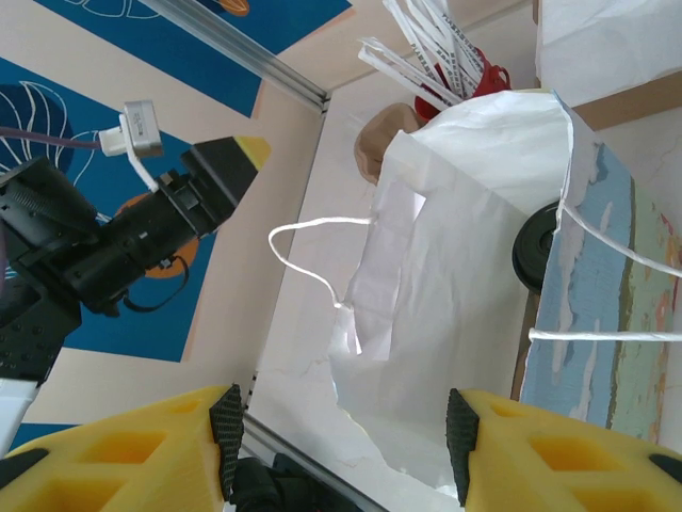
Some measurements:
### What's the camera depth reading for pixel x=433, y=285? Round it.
35 centimeters.

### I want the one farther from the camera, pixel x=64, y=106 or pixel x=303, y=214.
Pixel x=303, y=214.

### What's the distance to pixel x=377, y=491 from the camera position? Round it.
54 centimeters.

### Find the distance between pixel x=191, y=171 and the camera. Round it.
34 centimeters.

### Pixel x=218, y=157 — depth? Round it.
34 centimeters.

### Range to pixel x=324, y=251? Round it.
78 centimeters.

